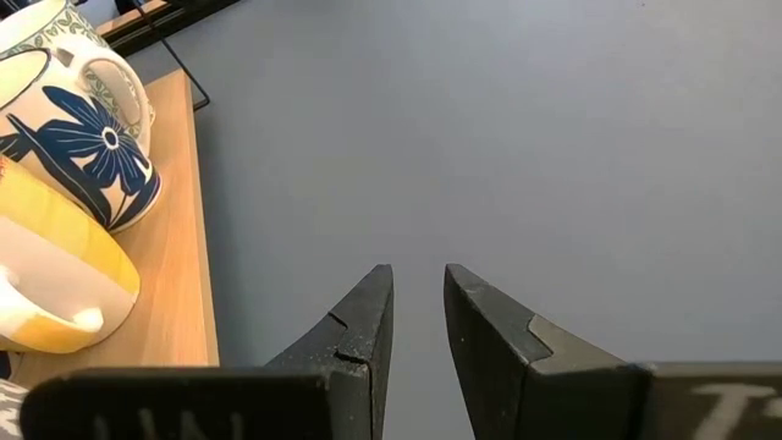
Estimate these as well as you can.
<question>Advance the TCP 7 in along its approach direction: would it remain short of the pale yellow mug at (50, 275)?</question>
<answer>no</answer>
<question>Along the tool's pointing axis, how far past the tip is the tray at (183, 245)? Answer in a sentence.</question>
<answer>For the fingertips to be even with the tray at (183, 245), the arm must advance 14.9 cm.</answer>
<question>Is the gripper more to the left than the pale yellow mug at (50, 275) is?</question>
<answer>no</answer>
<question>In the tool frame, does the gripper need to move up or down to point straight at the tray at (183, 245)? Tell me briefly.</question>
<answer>You'd move down.</answer>
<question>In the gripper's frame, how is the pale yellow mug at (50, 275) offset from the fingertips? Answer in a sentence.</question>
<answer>You'd move 18.5 cm to the left, 4.2 cm down and 8.3 cm forward.</answer>
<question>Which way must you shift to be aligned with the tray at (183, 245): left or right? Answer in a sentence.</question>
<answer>Compared with the jaws, the tray at (183, 245) is off to the left.</answer>
